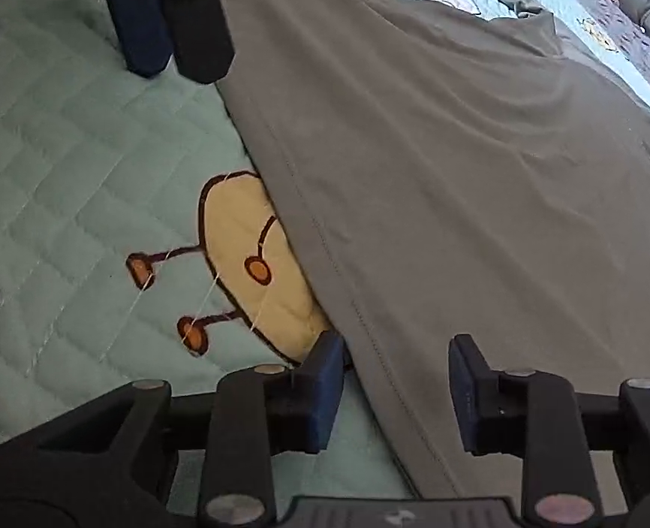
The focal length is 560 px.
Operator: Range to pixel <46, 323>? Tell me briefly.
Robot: Looks like 5.3 in.
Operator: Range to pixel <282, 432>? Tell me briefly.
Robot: Looks like 3.8 in.
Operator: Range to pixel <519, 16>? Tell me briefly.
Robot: Looks like 22.0 in.
